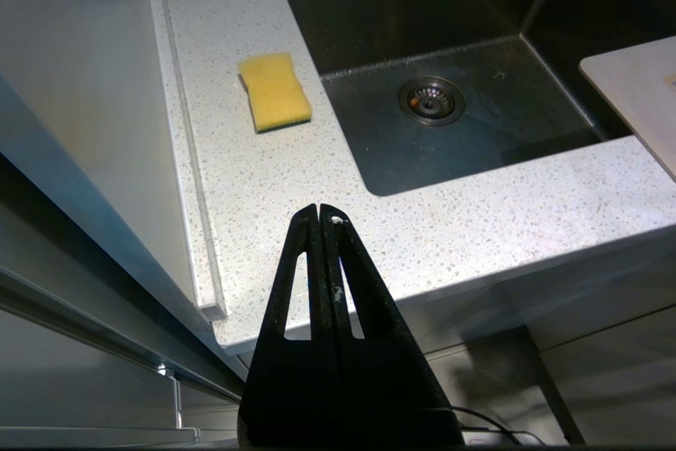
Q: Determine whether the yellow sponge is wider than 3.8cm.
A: yes
